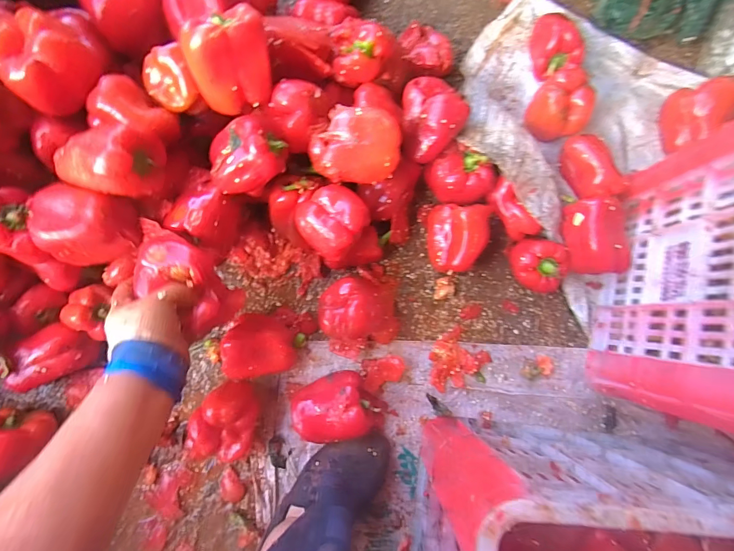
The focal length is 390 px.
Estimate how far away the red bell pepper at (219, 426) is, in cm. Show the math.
Endpoints: (224, 381), (224, 463)
Real size ≈ 11.1 cm
Size in pixels = 463 - 381 = 82 px
Depth = focal length × real size / size in pixels = 390 × 11.1 / 82 = 52.8 cm
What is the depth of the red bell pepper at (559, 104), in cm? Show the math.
Endpoints: (559, 69), (559, 138)
Real size ≈ 10.4 cm
Size in pixels = 138 - 69 = 69 px
Depth = focal length × real size / size in pixels = 390 × 10.4 / 69 = 58.8 cm
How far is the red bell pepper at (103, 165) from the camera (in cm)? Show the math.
Endpoints: (54, 154), (165, 172)
Real size ≈ 12.4 cm
Size in pixels = √((165 - 54)² + (172 - 154)²) = 112 px
Depth = focal length × real size / size in pixels = 390 × 12.4 / 112 = 43.2 cm
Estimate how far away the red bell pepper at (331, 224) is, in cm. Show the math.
Endpoints: (299, 201), (351, 248)
Real size ≈ 9.5 cm
Size in pixels = √((351 - 299)² + (248 - 201)²) = 70 px
Depth = focal length × real size / size in pixels = 390 × 9.5 / 70 = 52.9 cm
